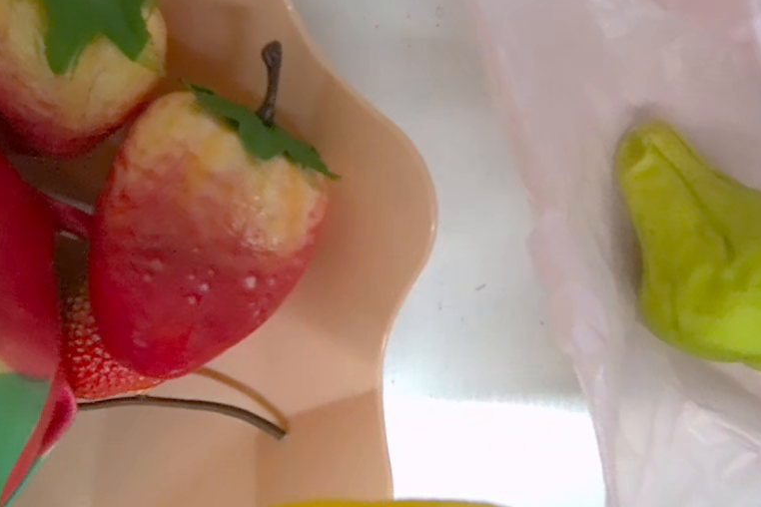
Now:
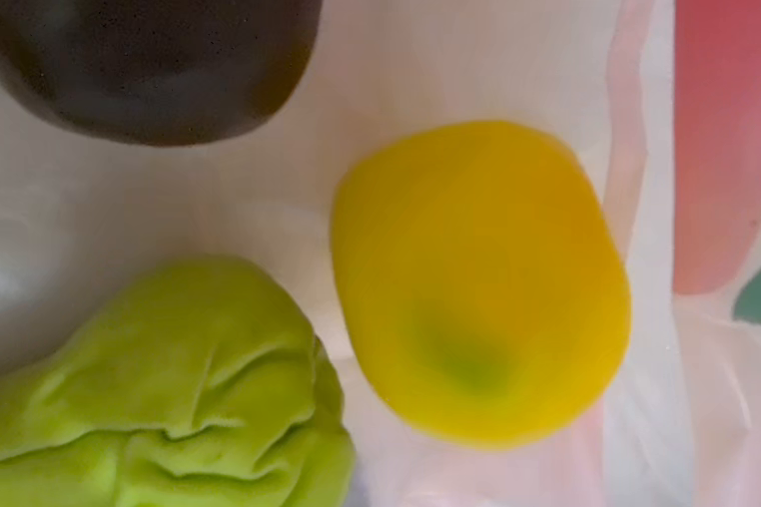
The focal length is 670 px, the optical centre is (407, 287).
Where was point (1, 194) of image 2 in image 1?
out of view
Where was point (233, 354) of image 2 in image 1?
out of view
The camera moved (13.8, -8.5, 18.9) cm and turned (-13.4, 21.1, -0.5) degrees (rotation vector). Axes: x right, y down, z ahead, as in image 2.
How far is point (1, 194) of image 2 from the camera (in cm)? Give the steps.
Match in image 1: out of view, so can't triangulate
Estimated depth ≈ 13.2 cm
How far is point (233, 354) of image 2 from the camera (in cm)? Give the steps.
Match in image 1: out of view, so can't triangulate
Estimated depth ≈ 12.8 cm
